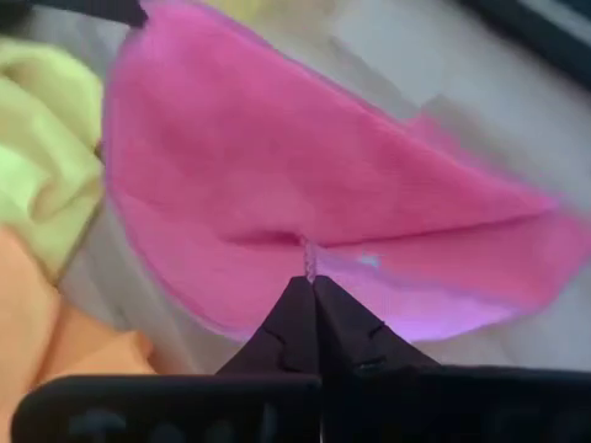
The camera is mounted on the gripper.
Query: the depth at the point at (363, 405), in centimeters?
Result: Roughly 6.0 centimetres.
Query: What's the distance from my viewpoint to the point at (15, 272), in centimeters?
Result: Somewhere near 33.8 centimetres.
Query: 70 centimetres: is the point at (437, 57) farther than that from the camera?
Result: Nope
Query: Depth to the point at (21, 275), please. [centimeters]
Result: Maybe 33.6 centimetres.
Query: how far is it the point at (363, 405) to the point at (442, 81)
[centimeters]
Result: About 33.4 centimetres, straight-line.
